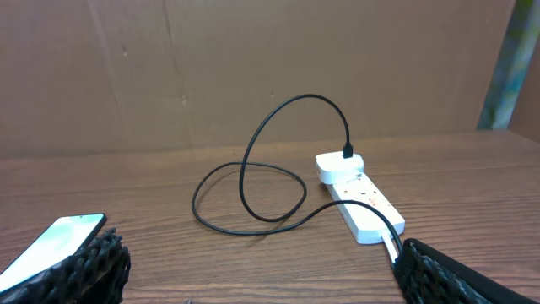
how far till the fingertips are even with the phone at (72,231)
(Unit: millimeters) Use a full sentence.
In the pointing direction, the distance still to close between the jaws and the phone at (72,231) is 226 millimeters.
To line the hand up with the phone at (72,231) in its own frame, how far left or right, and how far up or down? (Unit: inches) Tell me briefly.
It's 11 inches to the left and 8 inches down.
